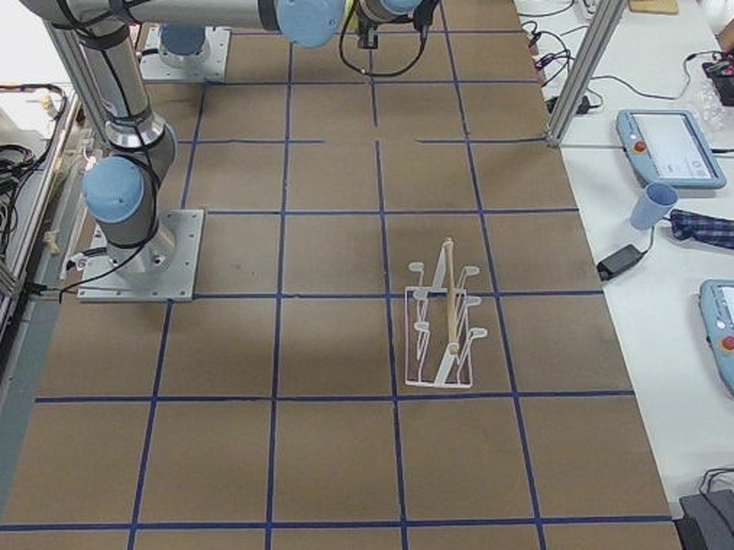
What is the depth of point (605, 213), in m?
1.391
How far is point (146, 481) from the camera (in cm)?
98.3
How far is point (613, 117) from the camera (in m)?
1.552
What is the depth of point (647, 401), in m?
1.133
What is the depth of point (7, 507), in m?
0.958
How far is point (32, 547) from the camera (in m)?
0.929
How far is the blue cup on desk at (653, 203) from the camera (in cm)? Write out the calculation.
Physical size ~ 12.8 cm
Edges: (636, 224), (670, 182)
Apparent size = sqrt((670 - 636)**2 + (224 - 182)**2) = 54 px
Focal length ~ 530 px
Distance from the camera = focal length * physical size / apparent size = 530 * 12.8 / 54 = 125.6 cm
